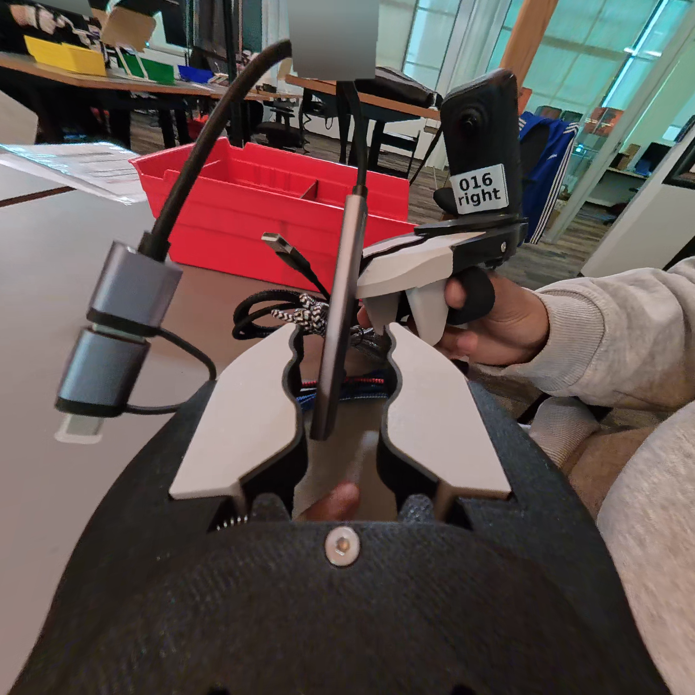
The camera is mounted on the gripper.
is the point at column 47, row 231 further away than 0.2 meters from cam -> yes
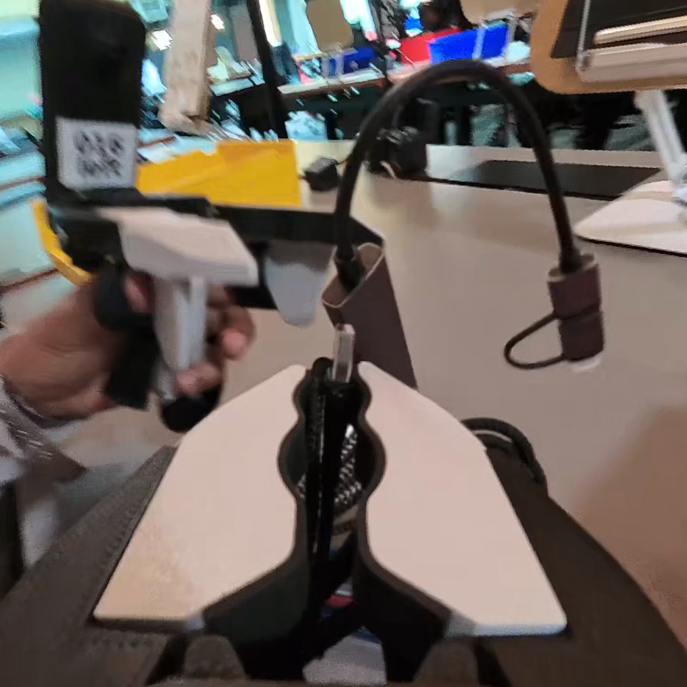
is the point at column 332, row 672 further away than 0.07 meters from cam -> yes
